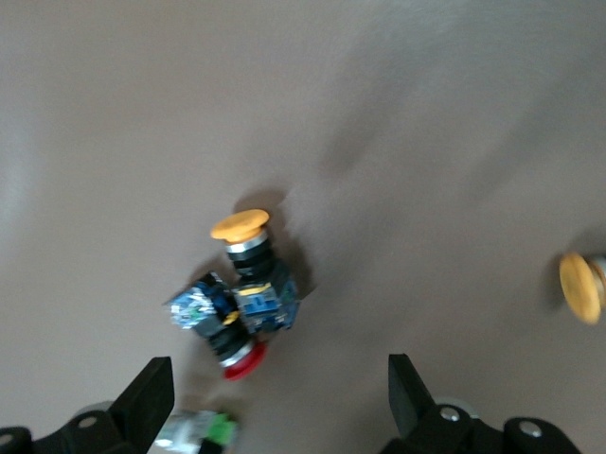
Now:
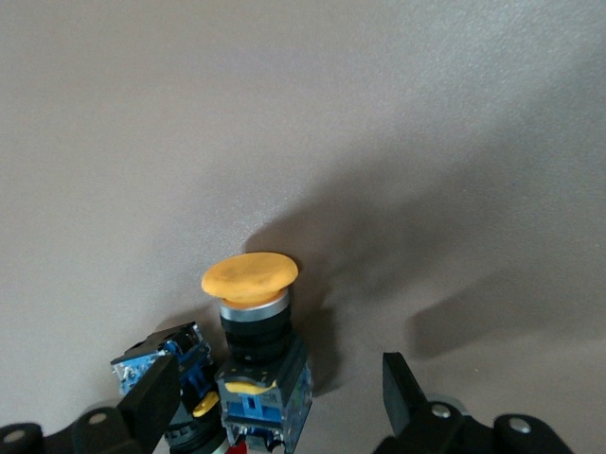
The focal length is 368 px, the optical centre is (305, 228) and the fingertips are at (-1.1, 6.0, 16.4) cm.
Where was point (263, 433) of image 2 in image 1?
[270, 320]
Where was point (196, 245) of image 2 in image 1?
[202, 217]
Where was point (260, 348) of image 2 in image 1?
[256, 266]
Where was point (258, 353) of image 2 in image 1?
[255, 269]
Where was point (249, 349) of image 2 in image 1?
[249, 268]
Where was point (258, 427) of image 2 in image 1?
[265, 317]
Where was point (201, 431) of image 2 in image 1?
[232, 335]
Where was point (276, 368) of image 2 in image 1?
[268, 277]
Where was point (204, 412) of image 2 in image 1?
[231, 321]
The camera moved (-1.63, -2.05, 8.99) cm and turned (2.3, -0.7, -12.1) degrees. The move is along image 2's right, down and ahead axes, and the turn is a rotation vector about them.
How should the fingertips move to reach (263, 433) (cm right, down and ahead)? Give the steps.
Same point in image 1: (270, 320)
Lens distortion: small
Corrected for the turn = (270, 320) rotated by (-2.3, 0.7, 12.1) degrees = (254, 327)
Parallax in y = 327 - 433 = -106 px
Pixels from centre = 327 - 228 = 99 px
Depth = (focal length * move down - pixels from centre * move ahead) / parallax = (368 * (-2.05) - 99 * 8.99) / (-106) = (-754.4 - 890.01) / (-106) = -1644.41 / (-106) = 15.5 cm
Right of the camera ~ -1.8 cm
Down from the camera ~ 8.8 cm
From the fingertips = (right, down, depth) - fingertips = (-1.8, 8.8, 15.5) - (-1.1, 6.0, 16.4) = (-0.7, 2.8, -0.9) cm
Is that point where the fingertips would close? no
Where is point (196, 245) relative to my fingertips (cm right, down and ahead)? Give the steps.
Same point in image 1: (202, 217)
Lens distortion: small
Corrected for the turn = (202, 217) rotated by (-2.3, 0.7, 12.1) degrees = (210, 211)
Parallax in y = 211 - 245 = -34 px
Pixels from centre = 211 - 228 = -17 px
Depth = (focal length * move down - pixels from centre * move ahead) / parallax = (368 * (-2.05) - (-17) * 8.99) / (-34) = (-754.4 - (-152.83)) / (-34) = -601.57 / (-34) = 17.7 cm
Right of the camera = (x - centre x) * depth / focal length = (196 - 305) * 17.7 / 368 = -5.2 cm
Down from the camera = (y - centre y) * depth / focal length = (245 - 228) * 17.7 / 368 = 0.8 cm
From the fingertips = (right, down, depth) - fingertips = (-5.2, 0.8, 17.7) - (-1.1, 6.0, 16.4) = (-4.1, -5.2, 1.3) cm
Is that point where the fingertips would close? no
